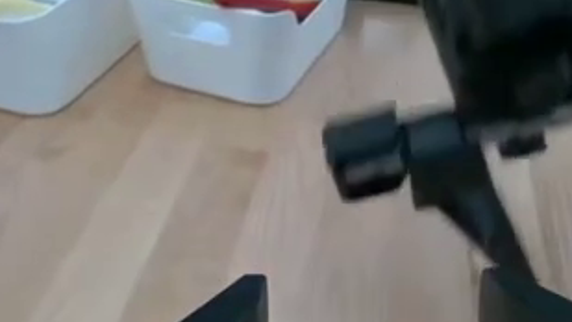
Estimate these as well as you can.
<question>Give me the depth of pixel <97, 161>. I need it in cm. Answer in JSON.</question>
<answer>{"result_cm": 41.7}</answer>
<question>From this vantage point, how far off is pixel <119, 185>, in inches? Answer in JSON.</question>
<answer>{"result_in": 15.7}</answer>
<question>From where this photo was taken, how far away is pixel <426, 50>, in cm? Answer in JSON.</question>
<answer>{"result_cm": 55.5}</answer>
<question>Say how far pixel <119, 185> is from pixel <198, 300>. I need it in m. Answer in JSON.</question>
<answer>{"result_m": 0.114}</answer>
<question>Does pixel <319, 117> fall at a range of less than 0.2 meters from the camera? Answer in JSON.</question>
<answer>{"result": false}</answer>
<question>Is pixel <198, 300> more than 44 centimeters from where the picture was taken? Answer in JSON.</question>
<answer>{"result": false}</answer>
